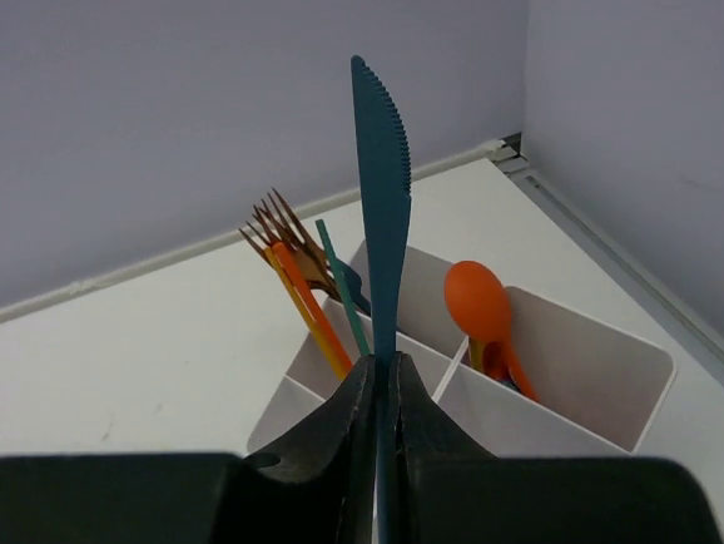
**Question:** Cutting a strip off one side of this photo to lose the orange spoon @ column 477, row 300 but keep the orange handle @ column 279, row 250, which side should I cut, left or right?
1: left
2: right
**Answer:** 2

**Question:** Interpolating halfway from the teal utensil @ column 335, row 263 toward the orange spoon @ column 477, row 300, is the new point to the left or right of where you started?
1: left
2: right
**Answer:** 2

**Question:** When packing items in order from the camera's right side to its left side, would the gripper be packed before the orange handle @ column 279, row 250?
1: yes
2: no
**Answer:** 1

